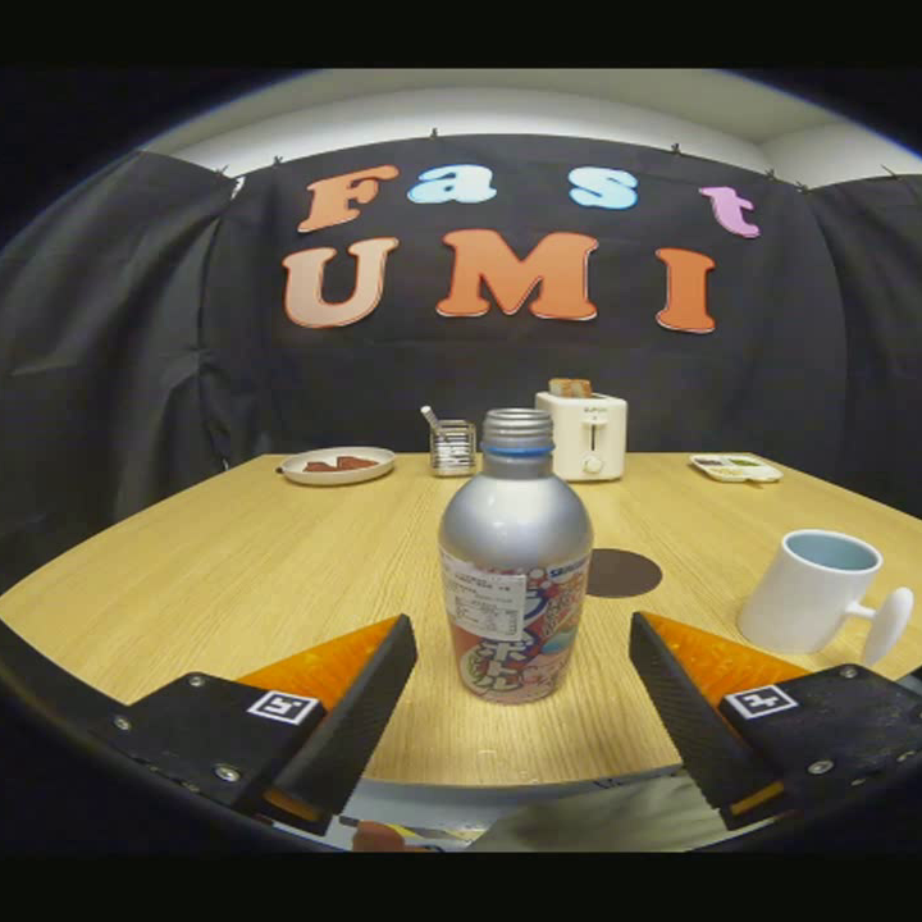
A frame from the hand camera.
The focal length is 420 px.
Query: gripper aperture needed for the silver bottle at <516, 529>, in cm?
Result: Looks like 5.9 cm.
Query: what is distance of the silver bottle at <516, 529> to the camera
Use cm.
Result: Around 15.0 cm.
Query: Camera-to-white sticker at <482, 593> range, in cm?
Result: Looks like 15.7 cm.
